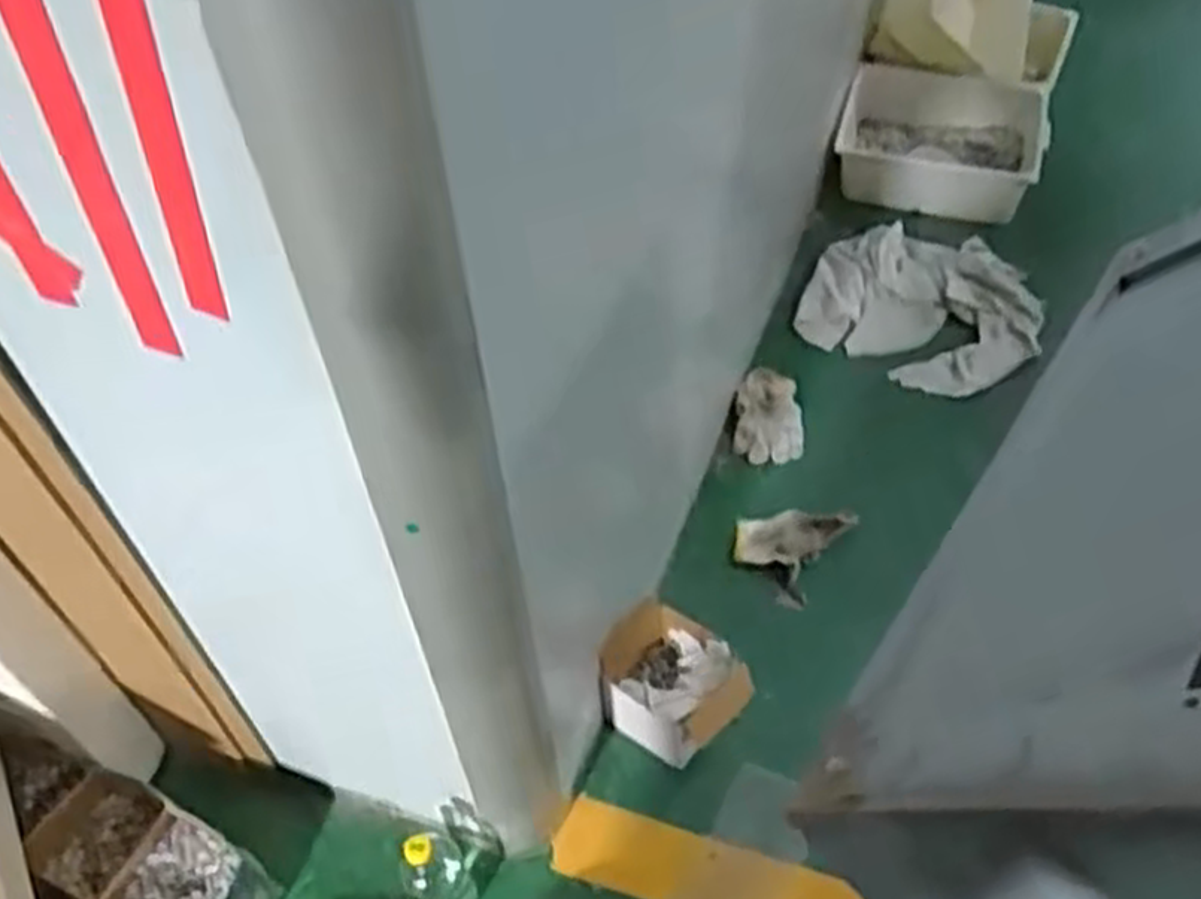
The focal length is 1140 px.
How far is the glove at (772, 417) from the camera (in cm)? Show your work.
Opposite edges: (764, 367), (764, 466)
Actual span ~ 15.8 cm
Apparent span = 466 - 367 = 99 px
Distance from the camera = focal length * actual span / apparent span = 1140 * 15.8 / 99 = 181.9 cm
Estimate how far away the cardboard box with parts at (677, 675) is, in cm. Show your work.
Opposite edges: (611, 631), (734, 720)
Actual span ~ 19.5 cm
Apparent span = sqrt((734 - 611)**2 + (720 - 631)**2) = 152 px
Distance from the camera = focal length * actual span / apparent span = 1140 * 19.5 / 152 = 146.2 cm
